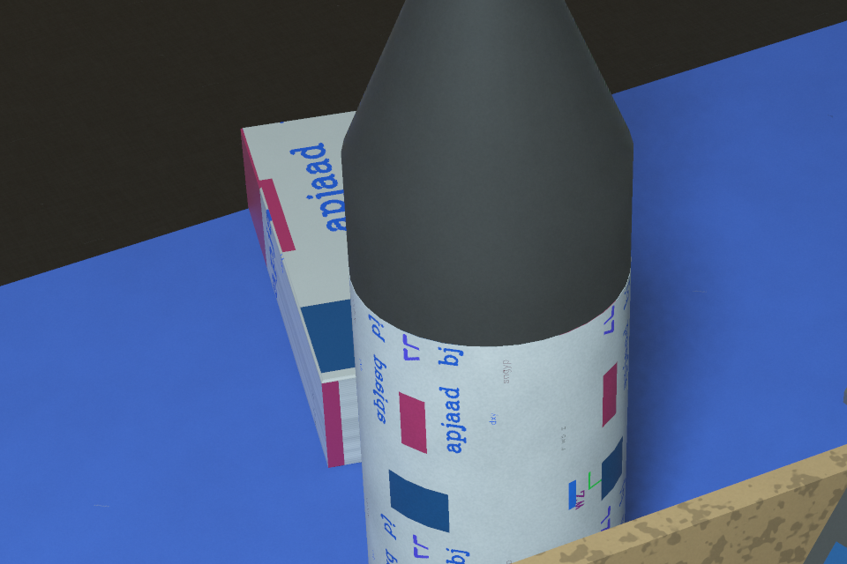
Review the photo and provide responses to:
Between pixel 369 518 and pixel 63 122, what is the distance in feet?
5.518

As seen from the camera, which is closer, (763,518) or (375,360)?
(763,518)

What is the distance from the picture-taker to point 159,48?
236.9 cm

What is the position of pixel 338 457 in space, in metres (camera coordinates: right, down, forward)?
(-0.029, 0.060, 0.746)

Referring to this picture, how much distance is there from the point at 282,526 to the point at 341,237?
12.1cm

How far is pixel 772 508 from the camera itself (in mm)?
476

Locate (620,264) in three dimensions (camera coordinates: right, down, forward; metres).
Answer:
(0.051, -0.004, 0.565)

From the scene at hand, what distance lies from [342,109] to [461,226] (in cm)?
172.8

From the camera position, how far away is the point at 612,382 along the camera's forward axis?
0.584 metres

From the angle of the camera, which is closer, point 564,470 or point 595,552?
point 595,552

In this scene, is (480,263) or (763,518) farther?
(480,263)

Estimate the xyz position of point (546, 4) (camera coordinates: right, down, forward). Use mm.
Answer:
(30, -68, 529)

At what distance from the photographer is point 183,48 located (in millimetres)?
2367

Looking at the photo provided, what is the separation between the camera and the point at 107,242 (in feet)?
6.785

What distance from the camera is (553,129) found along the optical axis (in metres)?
0.532

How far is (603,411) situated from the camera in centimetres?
58.4

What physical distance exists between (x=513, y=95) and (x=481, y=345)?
68mm

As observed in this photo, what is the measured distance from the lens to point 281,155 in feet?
2.758

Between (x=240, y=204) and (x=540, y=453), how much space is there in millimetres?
1554

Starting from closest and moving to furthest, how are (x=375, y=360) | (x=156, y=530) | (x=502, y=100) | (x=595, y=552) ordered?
1. (x=595, y=552)
2. (x=502, y=100)
3. (x=375, y=360)
4. (x=156, y=530)

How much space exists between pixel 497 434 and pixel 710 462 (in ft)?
0.627

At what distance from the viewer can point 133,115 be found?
7.407ft

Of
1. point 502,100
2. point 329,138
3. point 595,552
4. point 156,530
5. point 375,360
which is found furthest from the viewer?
point 329,138
